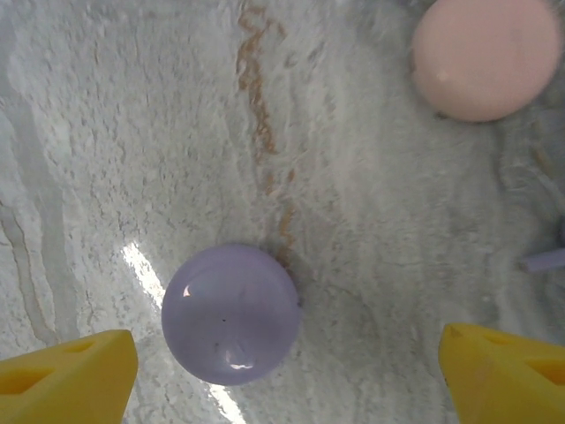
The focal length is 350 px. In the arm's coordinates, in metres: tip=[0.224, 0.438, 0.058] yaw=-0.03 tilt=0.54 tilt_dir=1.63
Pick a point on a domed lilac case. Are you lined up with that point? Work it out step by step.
Domed lilac case: at (231, 314)
Where the gripper would land: (291, 322)
Gap right in the image: about -0.020 m
Gap up in the image: about 0.003 m
Image right, in the arm's axes = (cos(yaw), sin(yaw)) = (cos(-0.03), sin(-0.03)) = (1.000, -0.030)
Image up, in the arm's axes = (-sin(yaw), cos(yaw)) = (0.030, 1.000)
Move = gap right * image right + gap up * image up = -0.020 * (1.000, -0.030) + 0.003 * (0.030, 1.000) = (-0.020, 0.004) m
Goal = tip + move = (0.224, 0.438) + (-0.020, 0.004) = (0.204, 0.442) m
Distance to move = sqrt((-0.020)^2 + 0.004^2) = 0.02040 m
Lined up (within 0.02 m)? 0.02040 >= 0.02, so no
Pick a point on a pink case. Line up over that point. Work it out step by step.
Pink case: at (486, 57)
Where the gripper would land: (291, 322)
Gap right in the image: about 0.069 m
Gap up in the image: about 0.089 m
Image right, in the arm's axes = (cos(yaw), sin(yaw)) = (cos(-0.03), sin(-0.03)) = (1.000, -0.030)
Image up, in the arm's axes = (-sin(yaw), cos(yaw)) = (0.030, 1.000)
Move = gap right * image right + gap up * image up = 0.069 * (1.000, -0.030) + 0.089 * (0.030, 1.000) = (0.072, 0.087) m
Goal = tip + move = (0.224, 0.438) + (0.072, 0.087) = (0.296, 0.525) m
Distance to move = sqrt(0.072^2 + 0.087^2) = 0.113 m
Lined up before the move (within 0.02 m)? 0.113 >= 0.02, so no
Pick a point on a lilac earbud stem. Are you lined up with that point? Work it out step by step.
Lilac earbud stem: at (543, 260)
Where the gripper would land: (291, 322)
Gap right in the image: about 0.094 m
Gap up in the image: about 0.019 m
Image right, in the arm's axes = (cos(yaw), sin(yaw)) = (cos(-0.03), sin(-0.03)) = (1.000, -0.030)
Image up, in the arm's axes = (-sin(yaw), cos(yaw)) = (0.030, 1.000)
Move = gap right * image right + gap up * image up = 0.094 * (1.000, -0.030) + 0.019 * (0.030, 1.000) = (0.095, 0.016) m
Goal = tip + move = (0.224, 0.438) + (0.095, 0.016) = (0.319, 0.454) m
Distance to move = sqrt(0.095^2 + 0.016^2) = 0.096 m
Lined up (within 0.02 m)? 0.096 >= 0.02, so no
